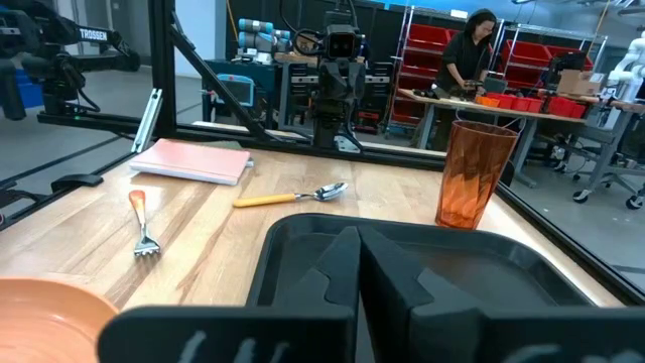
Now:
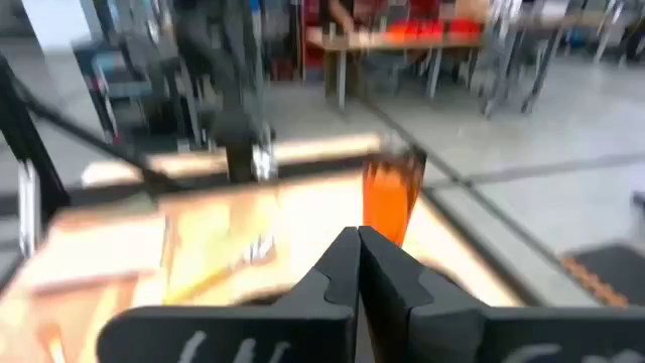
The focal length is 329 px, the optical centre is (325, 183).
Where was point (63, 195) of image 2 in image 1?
[174, 126]
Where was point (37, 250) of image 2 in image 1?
[143, 150]
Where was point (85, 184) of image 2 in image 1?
[194, 125]
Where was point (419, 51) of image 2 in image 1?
[512, 123]
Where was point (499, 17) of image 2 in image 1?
[611, 98]
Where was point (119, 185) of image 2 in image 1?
[221, 130]
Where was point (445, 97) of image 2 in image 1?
[533, 175]
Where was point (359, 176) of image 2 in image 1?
[437, 173]
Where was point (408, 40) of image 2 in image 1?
[502, 106]
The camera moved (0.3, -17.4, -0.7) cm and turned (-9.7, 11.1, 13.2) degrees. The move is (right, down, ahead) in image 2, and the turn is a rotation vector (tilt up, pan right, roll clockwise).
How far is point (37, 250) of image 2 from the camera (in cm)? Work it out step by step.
Match in image 1: (143, 150)
Lens distortion: small
Corrected for the turn = (143, 150) rotated by (9.7, -11.1, -13.2) degrees = (33, 142)
Disparity in y = 142 - 250 = -108 px
Pixels from centre = 142 - 183 = -41 px
Depth = (focal length * move down - pixels from centre * move ahead) / disparity = (329 * (-17.4) - (-41) * (-0.7)) / (-108) = (-5724.6 - 28.7) / (-108) = -5753.3 / (-108) = 53.3 cm
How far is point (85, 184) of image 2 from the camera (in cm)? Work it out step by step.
Match in image 1: (194, 125)
Lens distortion: small
Corrected for the turn = (194, 125) rotated by (9.7, -11.1, -13.2) degrees = (87, 101)
Disparity in y = 101 - 184 = -83 px
Pixels from centre = 101 - 183 = -82 px
Depth = (focal length * move down - pixels from centre * move ahead) / disparity = (329 * (-17.4) - (-82) * (-0.7)) / (-83) = (-5724.6 - 57.4) / (-83) = -5782 / (-83) = 69.7 cm
